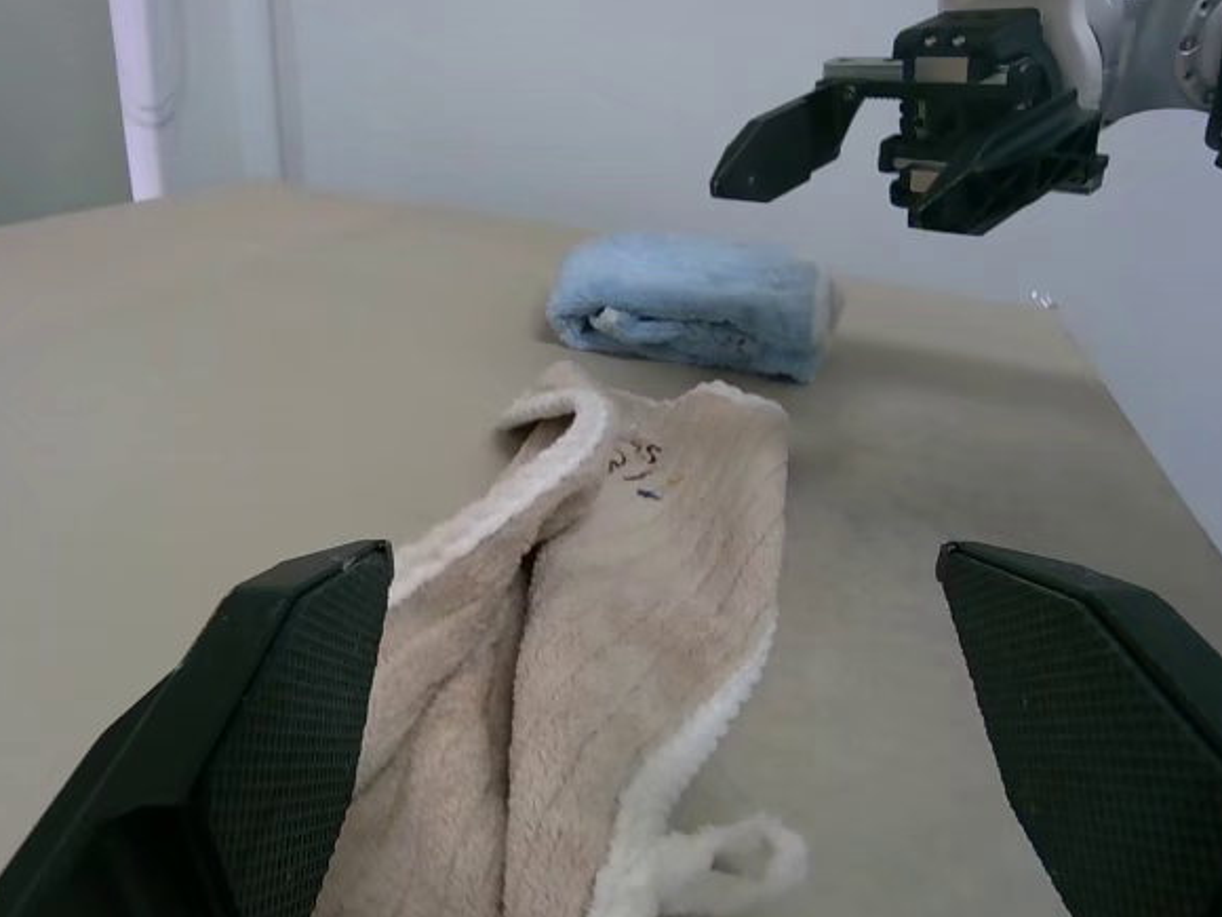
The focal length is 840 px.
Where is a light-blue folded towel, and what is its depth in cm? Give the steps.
Pixel: (690, 306)
Edges: (556, 281), (836, 322)
Apparent size = √((836 − 556)² + (322 − 281)²) = 283 px
True size ≈ 15.2 cm
Depth = focal length × true size ÷ apparent size = 840 × 15.2 ÷ 283 = 45.1 cm
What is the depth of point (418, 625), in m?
0.22
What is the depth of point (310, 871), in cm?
7.7
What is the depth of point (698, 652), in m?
0.23
